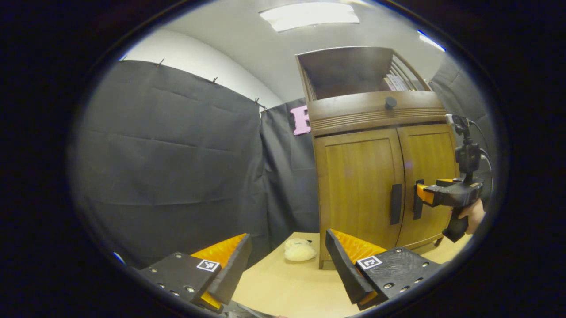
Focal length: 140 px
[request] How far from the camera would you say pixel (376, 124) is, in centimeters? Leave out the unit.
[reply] 29.2
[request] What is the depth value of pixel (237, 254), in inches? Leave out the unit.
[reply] 3.3
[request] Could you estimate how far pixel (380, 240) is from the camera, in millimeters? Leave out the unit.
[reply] 260
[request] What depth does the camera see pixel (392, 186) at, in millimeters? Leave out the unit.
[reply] 267
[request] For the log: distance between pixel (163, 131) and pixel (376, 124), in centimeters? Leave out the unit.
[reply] 78.3
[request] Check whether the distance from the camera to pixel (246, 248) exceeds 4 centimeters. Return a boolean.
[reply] true
